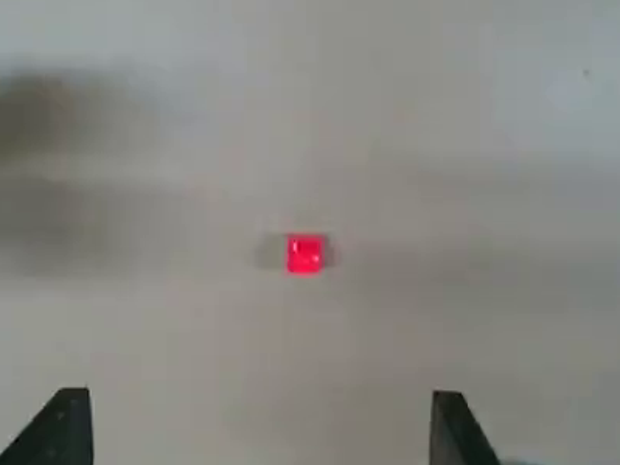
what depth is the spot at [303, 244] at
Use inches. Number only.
22.0
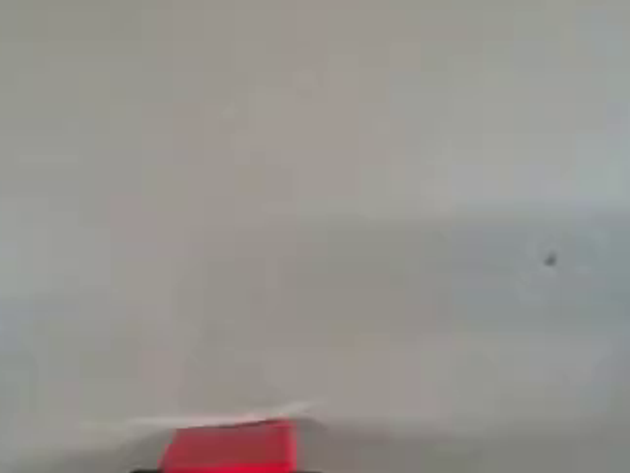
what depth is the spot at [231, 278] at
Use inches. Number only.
7.9
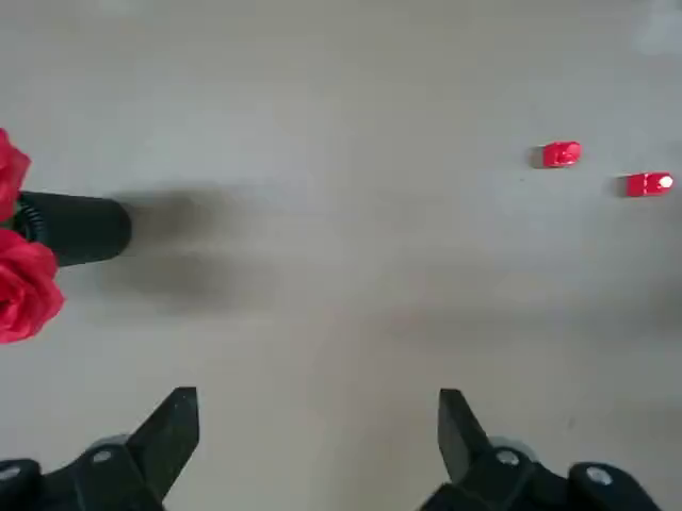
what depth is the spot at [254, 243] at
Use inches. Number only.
25.2
